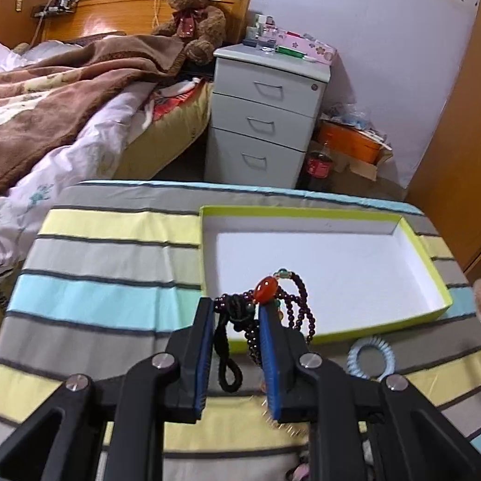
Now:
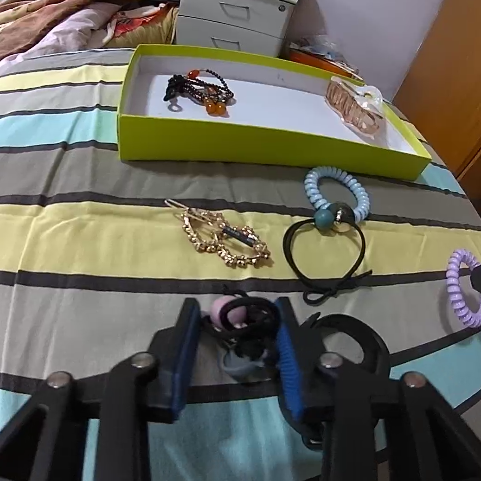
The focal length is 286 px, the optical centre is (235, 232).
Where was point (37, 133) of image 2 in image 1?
[123, 312]
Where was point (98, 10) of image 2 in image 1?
[135, 93]
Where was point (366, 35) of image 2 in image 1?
[392, 99]
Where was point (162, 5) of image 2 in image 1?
[196, 80]
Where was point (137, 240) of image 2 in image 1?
[233, 424]
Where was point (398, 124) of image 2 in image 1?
[428, 264]
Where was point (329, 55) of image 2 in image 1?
[359, 125]
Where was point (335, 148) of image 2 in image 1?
[374, 328]
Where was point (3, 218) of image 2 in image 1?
hidden
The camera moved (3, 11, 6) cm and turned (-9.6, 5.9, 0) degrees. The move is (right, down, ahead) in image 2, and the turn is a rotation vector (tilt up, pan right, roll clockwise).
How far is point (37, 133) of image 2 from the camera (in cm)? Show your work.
In image 1: (123, 312)
Lens distortion: too large to triangulate
Depth by eye ~ 17.3 cm
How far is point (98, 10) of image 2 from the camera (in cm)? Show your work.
In image 1: (135, 93)
Lens distortion: too large to triangulate
Depth by eye ~ 55.1 cm
